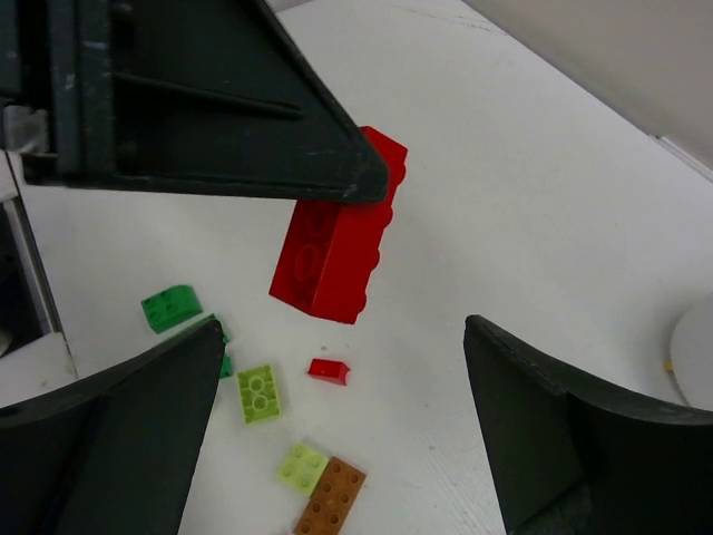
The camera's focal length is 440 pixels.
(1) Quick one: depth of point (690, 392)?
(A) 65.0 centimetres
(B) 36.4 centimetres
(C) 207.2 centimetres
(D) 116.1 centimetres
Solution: B
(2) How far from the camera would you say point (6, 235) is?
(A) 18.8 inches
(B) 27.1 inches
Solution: A
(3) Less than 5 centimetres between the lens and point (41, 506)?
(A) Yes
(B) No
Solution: B
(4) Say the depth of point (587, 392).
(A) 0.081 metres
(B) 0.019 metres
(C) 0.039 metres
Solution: A
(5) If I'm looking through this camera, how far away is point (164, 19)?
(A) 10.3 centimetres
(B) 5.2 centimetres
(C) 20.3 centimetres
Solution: A
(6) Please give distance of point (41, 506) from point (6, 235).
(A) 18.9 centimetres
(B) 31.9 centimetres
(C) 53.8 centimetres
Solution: C
